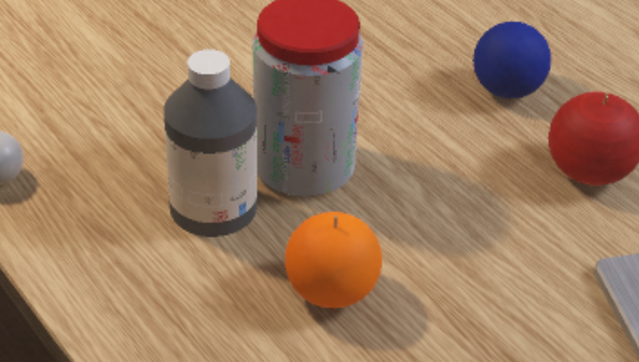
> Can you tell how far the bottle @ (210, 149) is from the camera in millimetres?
908
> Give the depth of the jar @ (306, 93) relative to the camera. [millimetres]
927
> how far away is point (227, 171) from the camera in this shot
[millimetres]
925
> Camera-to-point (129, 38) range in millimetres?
1156
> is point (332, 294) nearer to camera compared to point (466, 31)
Yes
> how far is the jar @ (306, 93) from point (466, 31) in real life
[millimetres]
303
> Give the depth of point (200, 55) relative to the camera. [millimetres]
904
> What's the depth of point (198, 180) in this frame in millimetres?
928
